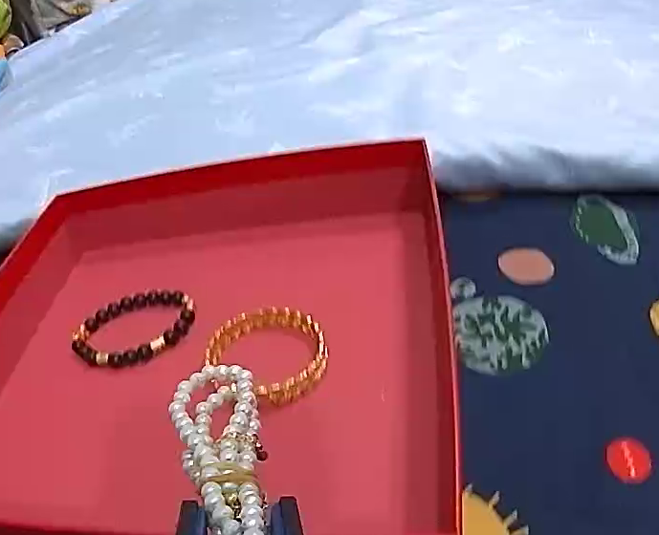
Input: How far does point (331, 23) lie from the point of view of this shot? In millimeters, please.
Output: approx. 600 millimeters
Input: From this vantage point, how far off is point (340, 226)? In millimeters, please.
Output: approx. 352 millimeters
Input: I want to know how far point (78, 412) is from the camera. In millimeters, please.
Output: approx. 266 millimeters
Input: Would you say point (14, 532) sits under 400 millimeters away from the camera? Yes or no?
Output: yes
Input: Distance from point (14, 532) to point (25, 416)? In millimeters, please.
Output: approx. 117 millimeters
